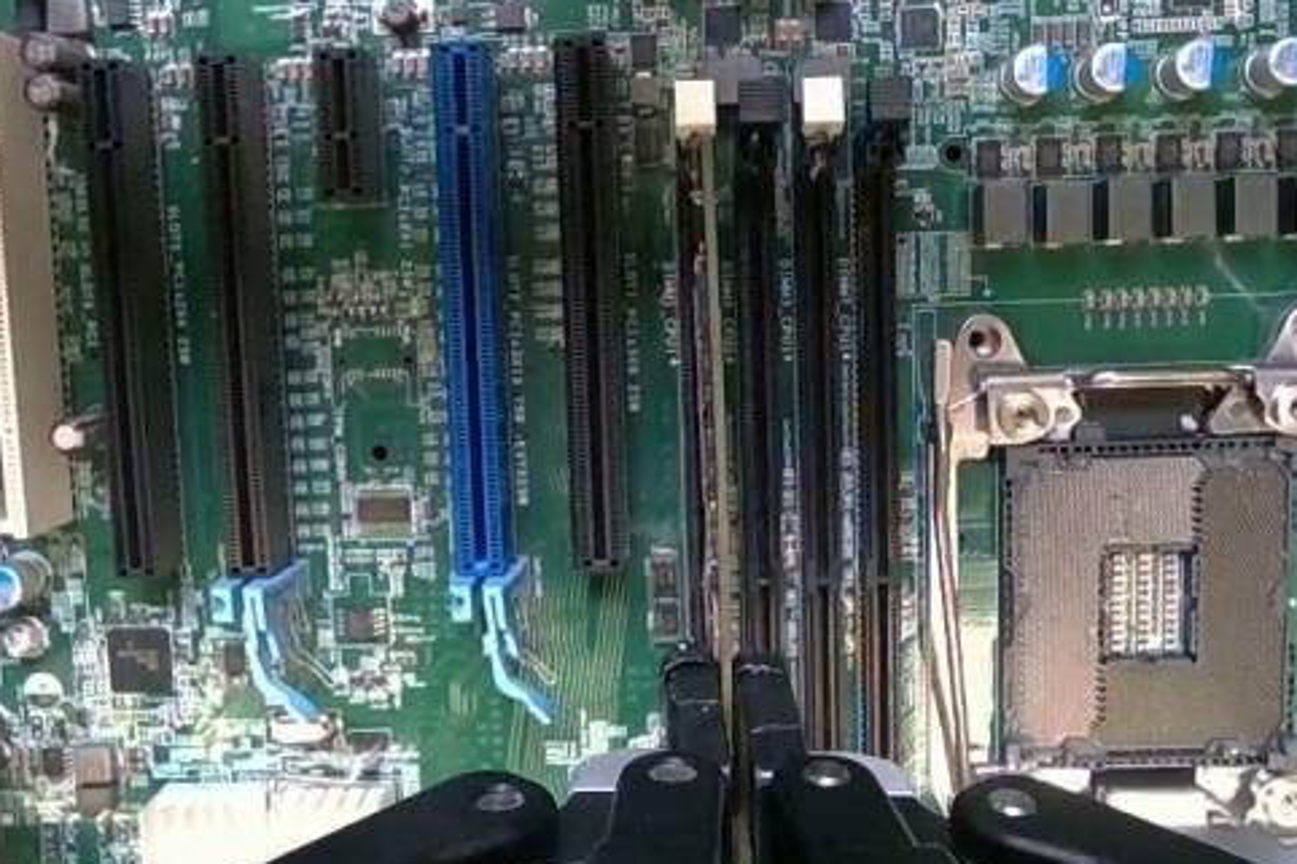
### What's the distance from my viewpoint to the empty processor socket?
From the lens, the empty processor socket is about 18.4 cm away.

### will need to grip the empty processor socket, how wide is it
Side to side, the width of the empty processor socket is about 4.8 cm.

